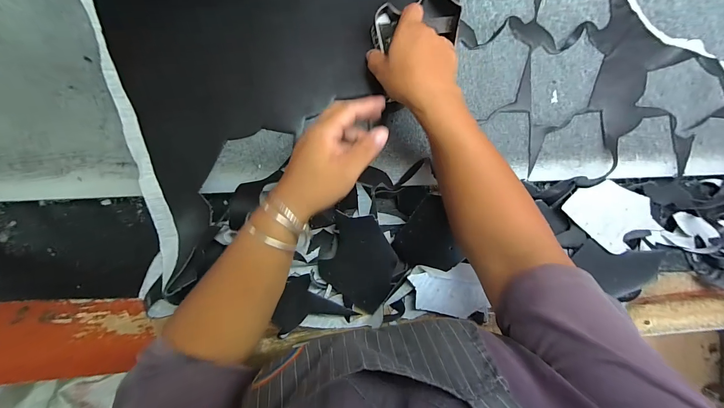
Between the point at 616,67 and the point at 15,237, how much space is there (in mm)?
859

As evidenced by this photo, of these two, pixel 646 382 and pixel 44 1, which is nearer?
pixel 646 382

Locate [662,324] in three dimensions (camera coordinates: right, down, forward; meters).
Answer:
(0.424, 0.170, 0.438)

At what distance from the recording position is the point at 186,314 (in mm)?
285

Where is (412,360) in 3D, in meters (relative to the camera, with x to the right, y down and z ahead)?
(0.042, 0.130, 0.258)

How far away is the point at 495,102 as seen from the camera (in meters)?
0.433

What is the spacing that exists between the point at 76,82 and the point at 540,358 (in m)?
0.589

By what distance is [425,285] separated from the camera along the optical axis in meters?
0.426

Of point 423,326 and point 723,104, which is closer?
point 423,326

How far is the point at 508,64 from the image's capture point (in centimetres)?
43.2

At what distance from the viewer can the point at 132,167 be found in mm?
402

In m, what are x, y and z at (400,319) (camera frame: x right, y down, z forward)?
(0.055, 0.164, 0.441)

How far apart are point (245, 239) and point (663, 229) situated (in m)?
0.583

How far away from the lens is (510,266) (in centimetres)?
32.6

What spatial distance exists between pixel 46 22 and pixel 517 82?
61.0cm

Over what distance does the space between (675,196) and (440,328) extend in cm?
45.8

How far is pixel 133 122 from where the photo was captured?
0.396 m

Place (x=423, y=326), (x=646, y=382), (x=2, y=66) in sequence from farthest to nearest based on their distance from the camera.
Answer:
(x=2, y=66), (x=423, y=326), (x=646, y=382)

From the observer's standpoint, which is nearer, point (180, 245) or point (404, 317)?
point (180, 245)

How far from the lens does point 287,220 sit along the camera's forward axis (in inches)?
11.07

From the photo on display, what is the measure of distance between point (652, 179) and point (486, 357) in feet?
1.436

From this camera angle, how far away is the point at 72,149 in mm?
392

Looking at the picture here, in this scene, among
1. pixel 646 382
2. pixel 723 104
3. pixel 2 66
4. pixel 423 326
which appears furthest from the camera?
pixel 723 104
